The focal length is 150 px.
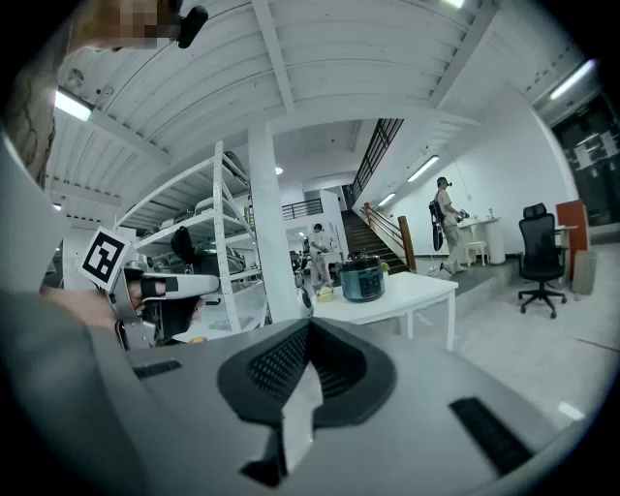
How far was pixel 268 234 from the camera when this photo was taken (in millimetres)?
1240

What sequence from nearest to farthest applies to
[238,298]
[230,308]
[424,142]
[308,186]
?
1. [230,308]
2. [238,298]
3. [424,142]
4. [308,186]

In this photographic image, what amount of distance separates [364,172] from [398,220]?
2.558 meters

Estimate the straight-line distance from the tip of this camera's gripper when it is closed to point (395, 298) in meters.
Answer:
0.761

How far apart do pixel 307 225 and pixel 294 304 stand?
6.087 metres

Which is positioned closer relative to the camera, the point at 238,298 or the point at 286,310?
the point at 238,298

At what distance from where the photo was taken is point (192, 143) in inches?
54.60

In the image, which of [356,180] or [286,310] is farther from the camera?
[356,180]

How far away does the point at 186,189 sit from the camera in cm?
106.7

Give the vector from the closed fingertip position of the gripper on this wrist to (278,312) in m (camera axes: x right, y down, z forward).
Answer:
(-0.269, 0.529, 1.075)

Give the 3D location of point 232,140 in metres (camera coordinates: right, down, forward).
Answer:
(-0.979, -1.303, 1.462)

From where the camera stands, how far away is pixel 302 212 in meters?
7.453

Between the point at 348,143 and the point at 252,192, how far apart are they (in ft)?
22.185

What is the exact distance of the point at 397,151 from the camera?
249.6cm

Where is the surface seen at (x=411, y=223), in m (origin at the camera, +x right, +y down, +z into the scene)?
(3.426, -0.746, 4.362)

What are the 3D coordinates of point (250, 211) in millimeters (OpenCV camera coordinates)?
(-588, -329, 1352)

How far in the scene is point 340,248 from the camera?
11.159ft

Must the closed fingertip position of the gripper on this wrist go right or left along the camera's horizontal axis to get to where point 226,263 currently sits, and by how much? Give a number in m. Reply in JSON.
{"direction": "left", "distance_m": 0.497}

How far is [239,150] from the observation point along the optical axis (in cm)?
488.6

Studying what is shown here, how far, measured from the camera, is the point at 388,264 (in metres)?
3.299

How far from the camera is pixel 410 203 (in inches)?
164.17

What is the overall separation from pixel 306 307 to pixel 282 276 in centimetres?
58.3

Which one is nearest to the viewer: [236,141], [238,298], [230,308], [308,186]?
[230,308]

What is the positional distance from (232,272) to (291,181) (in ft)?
23.840

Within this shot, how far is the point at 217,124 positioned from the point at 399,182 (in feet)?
16.119

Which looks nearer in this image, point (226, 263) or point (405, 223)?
point (226, 263)

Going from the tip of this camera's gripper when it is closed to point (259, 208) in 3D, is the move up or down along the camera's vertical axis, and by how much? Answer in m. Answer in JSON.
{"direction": "up", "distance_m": 0.383}
